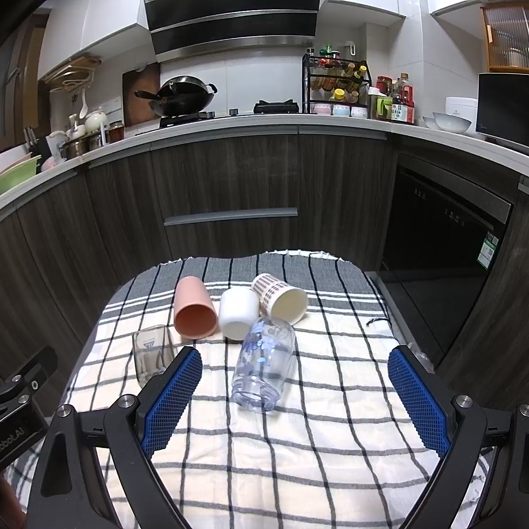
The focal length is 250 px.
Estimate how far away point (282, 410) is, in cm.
29.8
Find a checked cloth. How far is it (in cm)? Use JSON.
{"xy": [339, 454], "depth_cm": 24.4}
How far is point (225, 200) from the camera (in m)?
0.963
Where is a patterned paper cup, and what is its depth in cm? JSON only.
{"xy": [285, 302], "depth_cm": 39.8}
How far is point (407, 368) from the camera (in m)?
0.091
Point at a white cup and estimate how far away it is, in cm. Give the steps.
Pixel: (240, 304)
Endpoints: (237, 340), (240, 286)
Apparent size = √((240 − 237)² + (340 − 286)²) = 54 px
Actual size ≈ 8.7 cm
Depth = focal length × actual size / apparent size = 250 × 8.7 / 54 = 40.3 cm
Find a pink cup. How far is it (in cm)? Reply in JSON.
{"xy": [194, 315], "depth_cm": 40.1}
